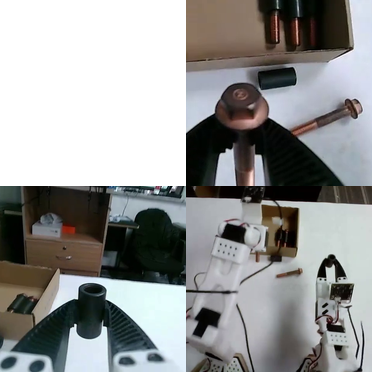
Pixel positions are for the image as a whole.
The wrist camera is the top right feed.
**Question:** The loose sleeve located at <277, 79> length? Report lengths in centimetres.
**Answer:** 3.9 cm

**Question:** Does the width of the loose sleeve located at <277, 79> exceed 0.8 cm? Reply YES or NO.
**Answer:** YES

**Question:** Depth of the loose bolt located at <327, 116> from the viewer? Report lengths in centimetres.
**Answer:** 27.9 cm

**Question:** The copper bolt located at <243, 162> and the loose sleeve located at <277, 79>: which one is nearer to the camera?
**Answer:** the copper bolt

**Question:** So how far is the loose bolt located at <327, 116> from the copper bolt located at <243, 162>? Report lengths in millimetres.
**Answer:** 167 mm

